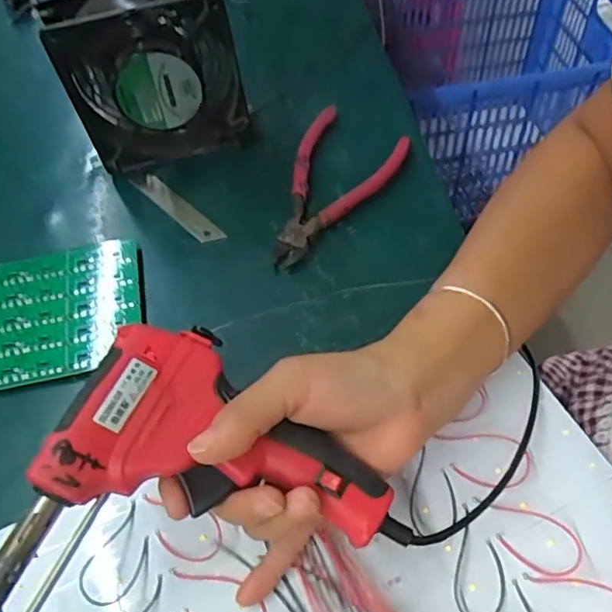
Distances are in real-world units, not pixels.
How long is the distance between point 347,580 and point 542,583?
0.10m

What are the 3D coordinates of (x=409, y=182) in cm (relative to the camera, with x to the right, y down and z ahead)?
(7.9, -9.3, 45.8)

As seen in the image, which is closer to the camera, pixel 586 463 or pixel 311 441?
pixel 311 441

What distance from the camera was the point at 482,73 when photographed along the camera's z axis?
1450 mm

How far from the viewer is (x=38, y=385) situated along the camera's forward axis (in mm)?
390

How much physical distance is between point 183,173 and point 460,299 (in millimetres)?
276

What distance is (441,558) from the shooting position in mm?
302

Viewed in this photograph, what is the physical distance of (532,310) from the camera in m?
0.35

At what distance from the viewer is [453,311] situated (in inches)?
12.47

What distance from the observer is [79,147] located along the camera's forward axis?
51.6 cm

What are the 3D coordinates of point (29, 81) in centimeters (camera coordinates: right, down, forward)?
(-24.1, -19.5, 56.2)

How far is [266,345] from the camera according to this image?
392 millimetres

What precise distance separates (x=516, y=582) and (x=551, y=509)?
0.04 m

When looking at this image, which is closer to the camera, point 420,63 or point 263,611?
point 263,611

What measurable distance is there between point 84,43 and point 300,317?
0.750 ft

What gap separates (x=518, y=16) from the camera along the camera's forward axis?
1.38 meters

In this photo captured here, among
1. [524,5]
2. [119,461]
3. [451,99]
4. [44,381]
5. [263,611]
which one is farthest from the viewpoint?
[524,5]

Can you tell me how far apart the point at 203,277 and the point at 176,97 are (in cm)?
13.7

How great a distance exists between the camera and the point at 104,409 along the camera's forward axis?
0.868 feet

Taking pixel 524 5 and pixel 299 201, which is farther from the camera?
pixel 524 5

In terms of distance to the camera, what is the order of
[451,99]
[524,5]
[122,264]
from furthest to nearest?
[524,5], [451,99], [122,264]

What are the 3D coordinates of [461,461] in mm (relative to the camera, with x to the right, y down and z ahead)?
(89, 89, 329)
